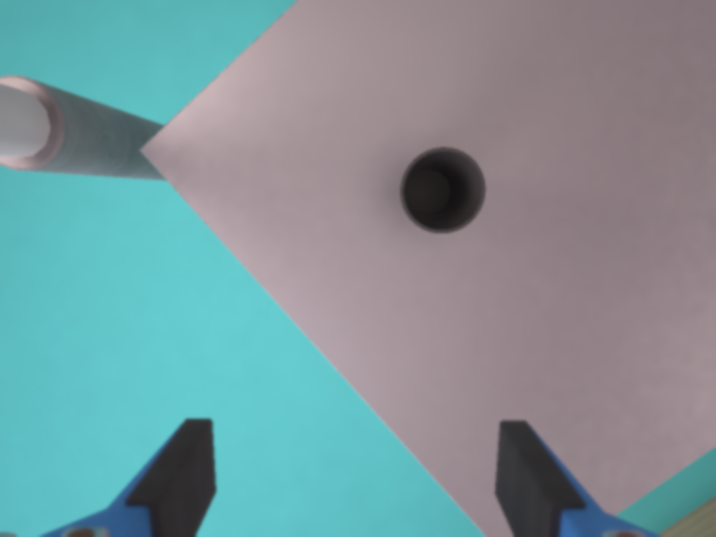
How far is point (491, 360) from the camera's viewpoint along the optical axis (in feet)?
1.588

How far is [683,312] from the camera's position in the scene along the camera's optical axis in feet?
1.549

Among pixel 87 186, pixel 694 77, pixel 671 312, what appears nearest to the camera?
pixel 694 77

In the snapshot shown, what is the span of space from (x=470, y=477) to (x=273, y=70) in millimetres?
486

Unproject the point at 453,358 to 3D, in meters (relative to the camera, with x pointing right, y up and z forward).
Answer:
(0.104, -0.098, 0.485)

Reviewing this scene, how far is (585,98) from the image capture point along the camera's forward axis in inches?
17.28

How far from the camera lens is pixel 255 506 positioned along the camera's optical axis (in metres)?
1.547

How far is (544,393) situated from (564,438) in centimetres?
5.9

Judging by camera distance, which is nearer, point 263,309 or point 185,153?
point 185,153

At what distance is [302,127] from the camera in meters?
0.448

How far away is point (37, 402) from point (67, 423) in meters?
0.122

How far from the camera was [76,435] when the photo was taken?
151.4cm

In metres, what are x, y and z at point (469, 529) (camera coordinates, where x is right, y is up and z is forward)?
(0.386, -0.905, 1.548)

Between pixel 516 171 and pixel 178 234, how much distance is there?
119.0 centimetres

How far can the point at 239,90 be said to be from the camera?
44.3cm

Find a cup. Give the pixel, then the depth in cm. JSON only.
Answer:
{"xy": [442, 190], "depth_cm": 45.2}

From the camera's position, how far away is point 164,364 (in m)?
1.467

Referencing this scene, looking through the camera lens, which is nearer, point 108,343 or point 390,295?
point 390,295
